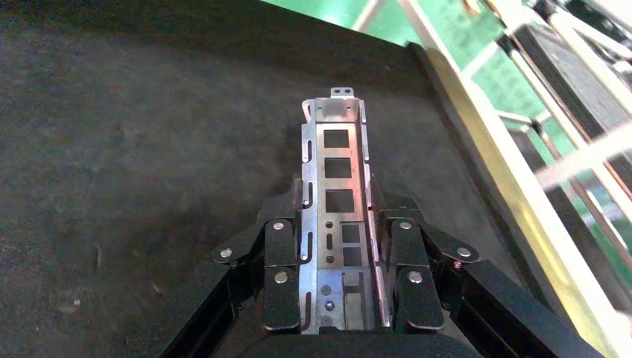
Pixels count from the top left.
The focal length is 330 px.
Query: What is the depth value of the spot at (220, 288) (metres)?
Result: It's 0.096 metres away.
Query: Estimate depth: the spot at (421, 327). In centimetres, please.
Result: Roughly 8.0 centimetres.
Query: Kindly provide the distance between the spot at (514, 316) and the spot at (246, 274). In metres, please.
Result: 0.079 metres or so.
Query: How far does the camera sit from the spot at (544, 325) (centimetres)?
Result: It's about 7.9 centimetres away.
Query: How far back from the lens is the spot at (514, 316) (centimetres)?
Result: It's about 8.2 centimetres away.
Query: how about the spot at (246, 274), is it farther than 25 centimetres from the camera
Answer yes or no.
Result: no
